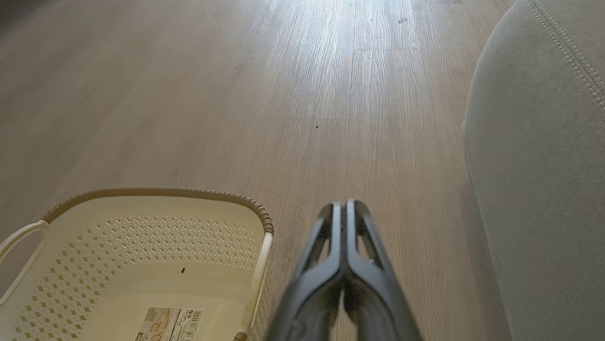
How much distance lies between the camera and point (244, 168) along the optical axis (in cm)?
73.8

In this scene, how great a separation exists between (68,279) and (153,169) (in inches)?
11.41

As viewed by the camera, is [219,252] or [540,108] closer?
[540,108]

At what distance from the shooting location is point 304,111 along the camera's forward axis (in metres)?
0.839

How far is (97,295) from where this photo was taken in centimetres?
55.0

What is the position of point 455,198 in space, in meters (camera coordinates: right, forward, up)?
(0.259, 0.627, -0.049)

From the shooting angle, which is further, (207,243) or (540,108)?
(207,243)

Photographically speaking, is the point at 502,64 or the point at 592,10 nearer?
the point at 592,10

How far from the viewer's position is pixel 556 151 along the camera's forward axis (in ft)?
1.023

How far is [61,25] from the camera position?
1.301m

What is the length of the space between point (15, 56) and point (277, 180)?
1000mm

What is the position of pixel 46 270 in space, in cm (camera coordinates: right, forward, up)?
(-30.4, 48.6, -11.9)

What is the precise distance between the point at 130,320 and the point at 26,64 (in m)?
0.952

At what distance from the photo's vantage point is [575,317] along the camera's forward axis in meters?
0.277

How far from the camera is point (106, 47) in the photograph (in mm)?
1154

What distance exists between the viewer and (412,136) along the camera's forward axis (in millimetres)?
743

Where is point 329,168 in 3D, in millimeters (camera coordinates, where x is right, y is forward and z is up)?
(51, 711, 4)

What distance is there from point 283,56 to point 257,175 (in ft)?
1.399

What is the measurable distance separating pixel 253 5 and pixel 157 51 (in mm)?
360

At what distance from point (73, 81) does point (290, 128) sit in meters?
0.636

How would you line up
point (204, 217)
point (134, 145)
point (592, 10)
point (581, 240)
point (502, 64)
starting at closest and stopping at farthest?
point (581, 240) → point (592, 10) → point (502, 64) → point (204, 217) → point (134, 145)

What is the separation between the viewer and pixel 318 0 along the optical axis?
1238 mm

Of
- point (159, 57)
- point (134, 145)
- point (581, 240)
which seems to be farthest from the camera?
point (159, 57)
